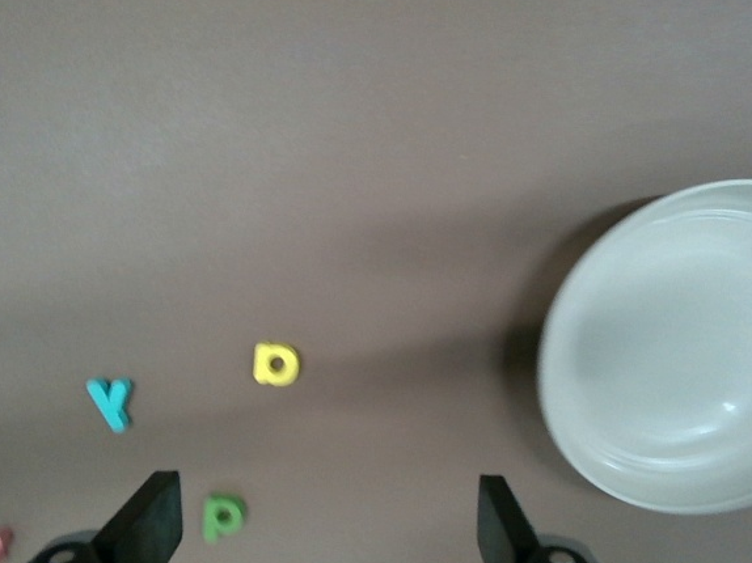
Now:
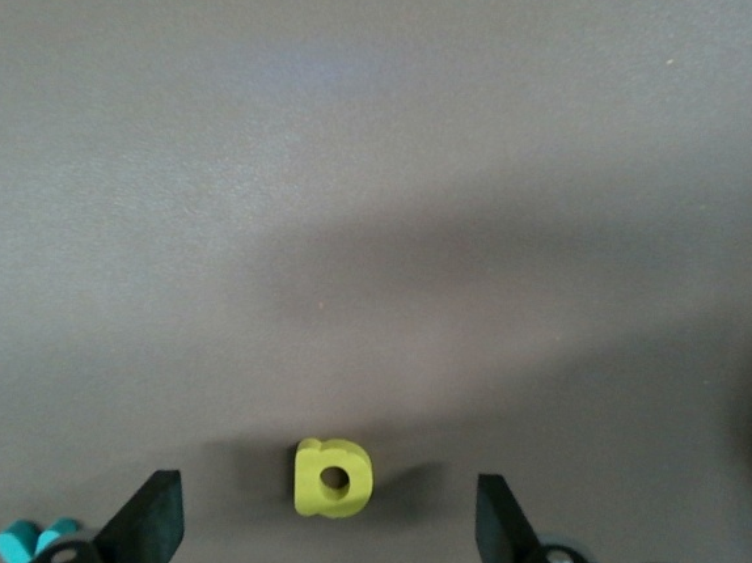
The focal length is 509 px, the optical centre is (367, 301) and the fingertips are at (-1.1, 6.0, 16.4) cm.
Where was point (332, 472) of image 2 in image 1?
[276, 360]
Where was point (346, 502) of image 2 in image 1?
[285, 377]
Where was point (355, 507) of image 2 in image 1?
[288, 379]
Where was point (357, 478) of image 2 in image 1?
[290, 363]
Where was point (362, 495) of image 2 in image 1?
[294, 373]
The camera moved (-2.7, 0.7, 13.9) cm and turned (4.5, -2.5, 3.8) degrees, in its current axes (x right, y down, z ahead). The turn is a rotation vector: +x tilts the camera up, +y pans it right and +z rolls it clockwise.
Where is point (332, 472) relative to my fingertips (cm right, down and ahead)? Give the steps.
Same point in image 1: (276, 360)
Lens distortion: small
With the camera's turn undone = (276, 360) rotated by (-4.5, 2.5, -3.8) degrees = (303, 406)
Parallax in y = 406 - 472 = -66 px
Pixels from centre = 406 - 301 = 105 px
Depth = (focal length * move down - pixels from centre * move ahead) / parallax = (509 * 0.7 - 105 * 13.9) / (-66) = (356.3 - 1459.5) / (-66) = -1103.2 / (-66) = 16.7 cm
Right of the camera = (x - centre x) * depth / focal length = (332 - 367) * 16.7 / 509 = -1.1 cm
Down from the camera = (y - centre y) * depth / focal length = (472 - 301) * 16.7 / 509 = 5.6 cm
From the fingertips = (right, down, depth) - fingertips = (-1.1, 5.6, 16.7) - (-1.1, 6.0, 16.4) = (0.0, -0.4, 0.3) cm
Is that point where the fingertips would close? yes
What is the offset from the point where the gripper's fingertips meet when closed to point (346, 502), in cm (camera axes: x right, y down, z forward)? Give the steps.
Same point in image 1: (285, 377)
Lens distortion: small
With the camera's turn undone = (285, 377) rotated by (-4.5, 2.5, -3.8) degrees = (313, 422)
Parallax in y = 422 - 502 = -80 px
Pixels from centre = 422 - 301 = 121 px
Depth = (focal length * move down - pixels from centre * move ahead) / parallax = (509 * 0.7 - 121 * 13.9) / (-80) = (356.3 - 1681.9) / (-80) = -1325.6 / (-80) = 16.6 cm
Right of the camera = (x - centre x) * depth / focal length = (346 - 367) * 16.6 / 509 = -0.7 cm
Down from the camera = (y - centre y) * depth / focal length = (502 - 301) * 16.6 / 509 = 6.6 cm
From the fingertips = (right, down, depth) - fingertips = (-0.7, 6.6, 16.6) - (-1.1, 6.0, 16.4) = (0.4, 0.6, 0.2) cm
Is that point where the fingertips would close? yes
